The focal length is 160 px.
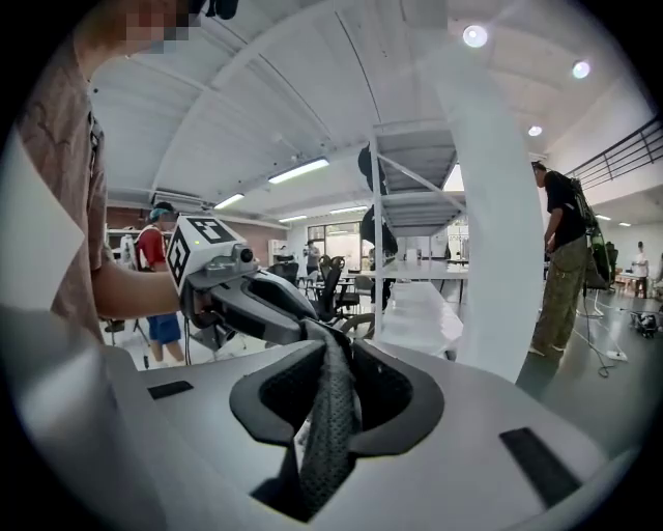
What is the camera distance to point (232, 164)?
88.43 inches

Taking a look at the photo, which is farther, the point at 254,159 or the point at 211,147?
the point at 254,159

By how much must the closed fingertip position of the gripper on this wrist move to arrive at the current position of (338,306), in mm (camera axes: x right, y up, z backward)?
(-7, -518, -1976)

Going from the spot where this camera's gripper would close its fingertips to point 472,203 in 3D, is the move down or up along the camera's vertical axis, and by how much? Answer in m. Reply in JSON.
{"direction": "up", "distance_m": 0.299}

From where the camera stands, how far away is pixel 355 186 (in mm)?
3646

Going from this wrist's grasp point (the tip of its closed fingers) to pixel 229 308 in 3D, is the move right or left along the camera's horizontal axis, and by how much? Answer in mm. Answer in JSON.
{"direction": "left", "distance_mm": 95}

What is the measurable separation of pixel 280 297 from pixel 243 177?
3.748 m

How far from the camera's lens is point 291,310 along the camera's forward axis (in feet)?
0.578

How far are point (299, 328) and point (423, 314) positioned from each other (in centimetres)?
128.7

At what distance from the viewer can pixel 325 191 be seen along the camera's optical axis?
392.0 centimetres

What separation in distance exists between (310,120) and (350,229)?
3.441 m

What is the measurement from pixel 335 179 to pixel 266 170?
1.483 meters

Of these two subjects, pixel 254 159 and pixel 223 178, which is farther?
pixel 223 178

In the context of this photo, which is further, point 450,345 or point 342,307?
point 342,307

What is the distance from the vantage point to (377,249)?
0.771 metres

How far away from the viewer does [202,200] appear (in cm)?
321.2

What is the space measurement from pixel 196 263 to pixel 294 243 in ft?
16.607

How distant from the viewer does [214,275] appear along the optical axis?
0.453ft

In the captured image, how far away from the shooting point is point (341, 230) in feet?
16.031

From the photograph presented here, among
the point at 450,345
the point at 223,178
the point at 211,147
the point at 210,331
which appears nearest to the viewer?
the point at 210,331

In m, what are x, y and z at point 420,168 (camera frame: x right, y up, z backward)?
(0.668, 0.794, -1.095)

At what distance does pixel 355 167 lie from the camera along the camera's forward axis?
9.223ft

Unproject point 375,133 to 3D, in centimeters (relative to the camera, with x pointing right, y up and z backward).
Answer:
(21.2, 76.7, -74.7)

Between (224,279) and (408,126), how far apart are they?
1.092m

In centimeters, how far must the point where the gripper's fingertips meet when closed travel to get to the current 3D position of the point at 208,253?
14.7

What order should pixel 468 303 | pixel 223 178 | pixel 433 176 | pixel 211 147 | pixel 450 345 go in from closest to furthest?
pixel 468 303
pixel 450 345
pixel 433 176
pixel 211 147
pixel 223 178

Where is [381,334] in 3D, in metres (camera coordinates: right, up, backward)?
(0.264, -0.436, -0.909)
